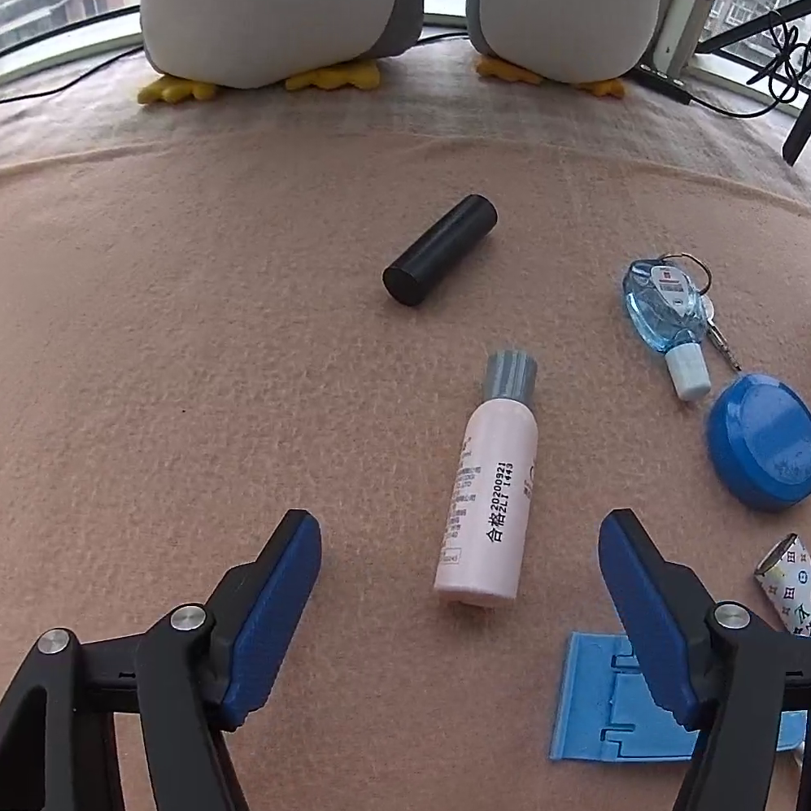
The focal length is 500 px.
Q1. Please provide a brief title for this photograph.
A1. Small items on a blanket

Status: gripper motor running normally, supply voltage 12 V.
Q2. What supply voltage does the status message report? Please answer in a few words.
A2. 12 V

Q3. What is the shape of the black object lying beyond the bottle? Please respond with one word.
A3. Cylindrical

Q4. Can you estimate how wide the pink bottle @ <489, 490> actually is, in cm? Reply in plain English.
A4. The physical width of the pink bottle @ <489, 490> comes out to 1.9 cm.

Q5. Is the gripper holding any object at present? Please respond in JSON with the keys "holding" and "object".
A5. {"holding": false, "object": null}

